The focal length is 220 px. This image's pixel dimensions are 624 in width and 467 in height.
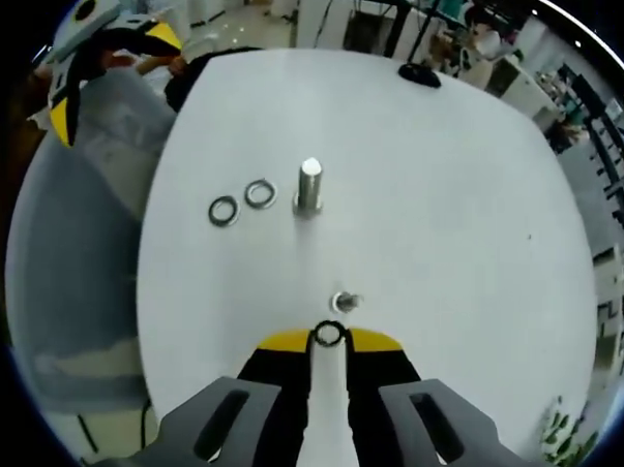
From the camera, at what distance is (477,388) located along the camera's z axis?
162mm

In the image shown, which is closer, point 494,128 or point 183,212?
point 183,212

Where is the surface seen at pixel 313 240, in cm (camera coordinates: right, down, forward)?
(0.1, 0.7, 21.6)

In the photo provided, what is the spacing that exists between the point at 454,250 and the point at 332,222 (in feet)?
0.504

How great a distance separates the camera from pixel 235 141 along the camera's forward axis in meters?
0.254

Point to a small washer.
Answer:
(328, 335)

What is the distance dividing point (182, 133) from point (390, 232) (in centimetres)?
31.2

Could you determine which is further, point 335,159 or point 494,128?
point 494,128

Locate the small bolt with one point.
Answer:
[343, 301]

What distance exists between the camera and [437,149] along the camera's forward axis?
27.9 centimetres

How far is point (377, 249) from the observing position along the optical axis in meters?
0.217

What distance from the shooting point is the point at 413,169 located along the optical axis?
0.258 m

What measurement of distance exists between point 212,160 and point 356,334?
24.8 centimetres

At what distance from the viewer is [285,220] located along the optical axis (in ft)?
0.725

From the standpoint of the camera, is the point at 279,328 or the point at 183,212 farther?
the point at 183,212

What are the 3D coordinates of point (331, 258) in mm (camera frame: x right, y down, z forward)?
(19, 25, 211)

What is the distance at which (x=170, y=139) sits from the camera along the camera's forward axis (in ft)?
0.826

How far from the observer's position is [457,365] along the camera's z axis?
6.93 inches

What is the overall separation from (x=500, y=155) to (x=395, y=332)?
1.368ft
